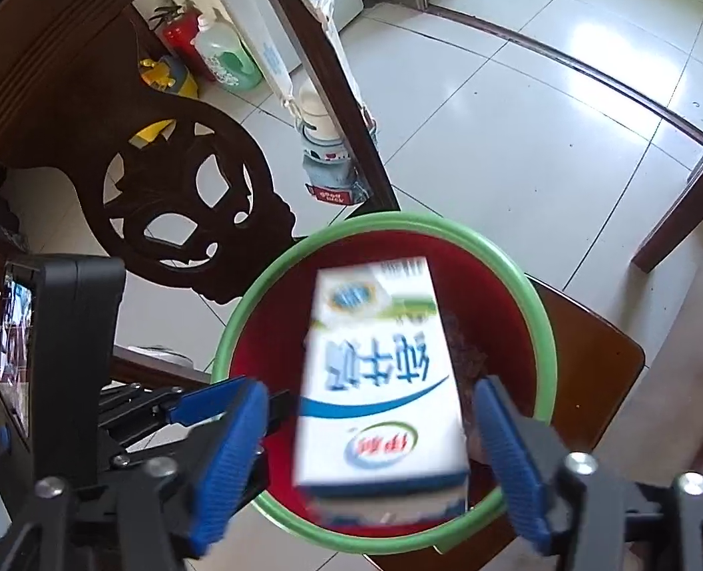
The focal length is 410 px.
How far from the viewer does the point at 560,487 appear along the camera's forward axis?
2.62 inches

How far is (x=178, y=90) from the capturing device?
138.6 cm

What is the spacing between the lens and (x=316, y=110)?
436 millimetres

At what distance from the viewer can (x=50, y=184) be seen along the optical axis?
1.686 metres

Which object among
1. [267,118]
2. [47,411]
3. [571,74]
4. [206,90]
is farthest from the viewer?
[206,90]

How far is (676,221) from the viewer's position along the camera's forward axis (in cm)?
61.0

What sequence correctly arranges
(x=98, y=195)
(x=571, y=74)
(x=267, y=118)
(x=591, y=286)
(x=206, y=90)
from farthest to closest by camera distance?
1. (x=206, y=90)
2. (x=267, y=118)
3. (x=571, y=74)
4. (x=591, y=286)
5. (x=98, y=195)

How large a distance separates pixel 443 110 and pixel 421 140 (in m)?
0.135

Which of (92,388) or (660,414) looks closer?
(92,388)

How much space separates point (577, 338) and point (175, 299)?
1107 mm

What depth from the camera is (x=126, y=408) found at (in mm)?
181

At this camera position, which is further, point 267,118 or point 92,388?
point 267,118

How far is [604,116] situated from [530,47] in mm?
378

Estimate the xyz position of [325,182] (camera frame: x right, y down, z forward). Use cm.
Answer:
(-3.3, -13.0, 50.8)

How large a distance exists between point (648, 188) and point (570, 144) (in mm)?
261

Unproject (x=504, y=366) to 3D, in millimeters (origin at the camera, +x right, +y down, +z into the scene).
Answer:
(117, 63, 296)

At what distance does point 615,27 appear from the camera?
1.083 m

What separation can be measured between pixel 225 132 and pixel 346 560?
3.041 ft

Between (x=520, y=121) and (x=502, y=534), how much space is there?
1.070 meters

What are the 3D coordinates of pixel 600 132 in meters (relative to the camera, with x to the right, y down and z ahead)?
(0.723, -0.447, 0.975)

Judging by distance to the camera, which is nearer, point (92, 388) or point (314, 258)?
point (92, 388)

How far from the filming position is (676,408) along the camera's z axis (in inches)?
5.81

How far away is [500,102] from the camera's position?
110.0cm
